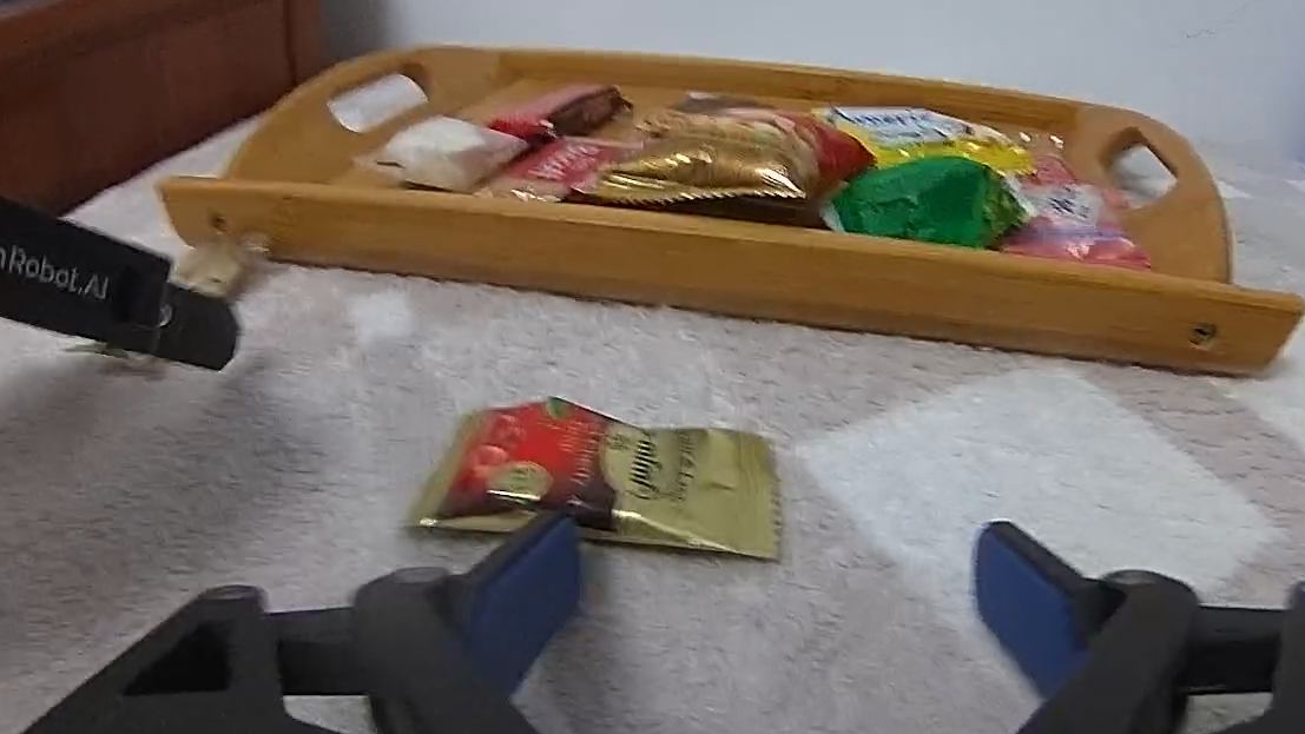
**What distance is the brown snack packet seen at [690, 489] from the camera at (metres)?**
0.176

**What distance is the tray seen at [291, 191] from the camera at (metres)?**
0.249

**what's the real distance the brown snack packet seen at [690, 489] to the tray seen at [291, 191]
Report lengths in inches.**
6.8

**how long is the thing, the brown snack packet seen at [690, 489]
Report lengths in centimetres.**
7.2

